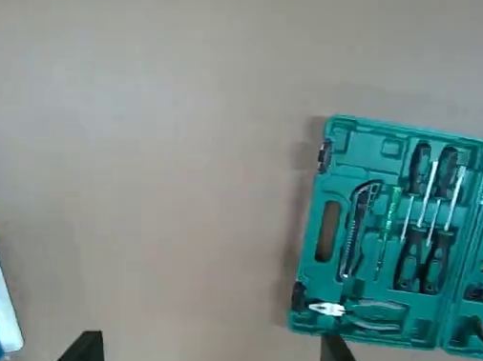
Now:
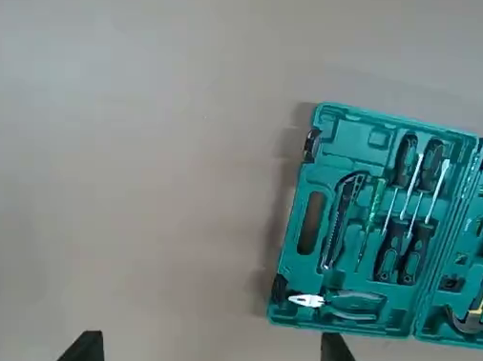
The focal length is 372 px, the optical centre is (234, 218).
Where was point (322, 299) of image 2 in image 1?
[342, 308]
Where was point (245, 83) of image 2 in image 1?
[260, 101]
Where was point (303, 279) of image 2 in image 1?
[322, 287]
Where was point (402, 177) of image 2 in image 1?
[417, 185]
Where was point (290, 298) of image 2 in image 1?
[310, 306]
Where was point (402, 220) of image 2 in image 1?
[420, 228]
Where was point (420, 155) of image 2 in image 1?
[434, 163]
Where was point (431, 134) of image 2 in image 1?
[445, 142]
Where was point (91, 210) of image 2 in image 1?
[122, 221]
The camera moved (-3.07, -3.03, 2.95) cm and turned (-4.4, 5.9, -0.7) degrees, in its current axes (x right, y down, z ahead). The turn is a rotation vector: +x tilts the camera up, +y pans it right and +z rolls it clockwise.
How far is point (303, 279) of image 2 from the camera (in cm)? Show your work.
In image 1: (322, 287)
Lens distortion: small
Corrected for the turn = (322, 287) rotated by (4.4, -5.9, 0.7) degrees = (281, 258)
Disparity in x = 281 - 303 = -22 px
Pixels from centre = 281 - 234 = 47 px
Depth = (focal length × move right - pixels from centre × move ahead) / disparity = (372 × (-3.07) - 47 × 2.95) / (-22) = (-1142.04 - 138.65) / (-22) = -1280.69 / (-22) = 58.2 cm
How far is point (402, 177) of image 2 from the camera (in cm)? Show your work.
In image 1: (417, 185)
Lens distortion: small
Corrected for the turn = (417, 185) rotated by (4.4, -5.9, 0.7) degrees = (374, 160)
Disparity in x = 374 - 402 = -28 px
Pixels from centre = 374 - 234 = 140 px
Depth = (focal length × move right - pixels from centre × move ahead) / disparity = (372 × (-3.07) - 140 × 2.95) / (-28) = (-1142.04 - 413) / (-28) = -1555.04 / (-28) = 55.5 cm
